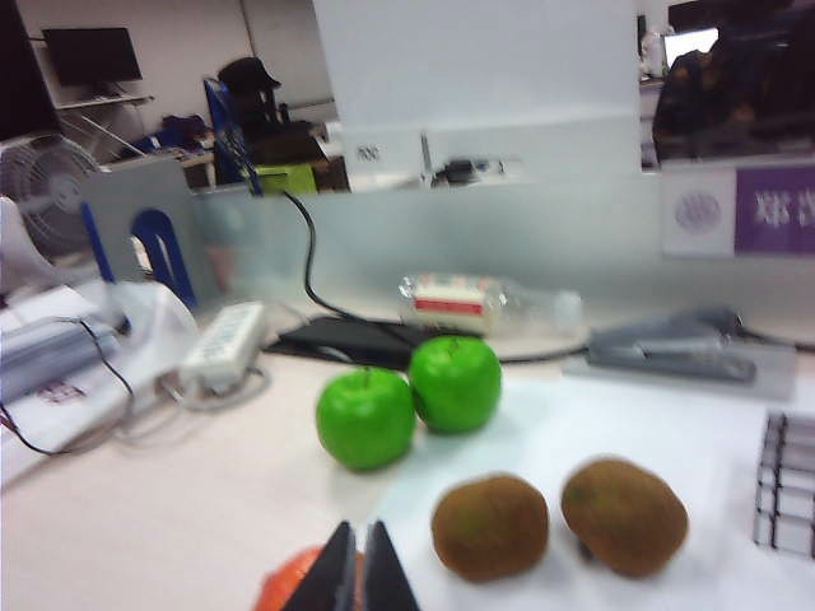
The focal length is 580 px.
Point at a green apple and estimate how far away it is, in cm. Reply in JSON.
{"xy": [453, 372], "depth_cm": 45.5}
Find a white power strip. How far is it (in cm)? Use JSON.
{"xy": [224, 350], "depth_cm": 63.6}
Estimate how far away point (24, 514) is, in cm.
48.5
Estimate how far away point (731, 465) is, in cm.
39.7
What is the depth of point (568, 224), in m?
0.603
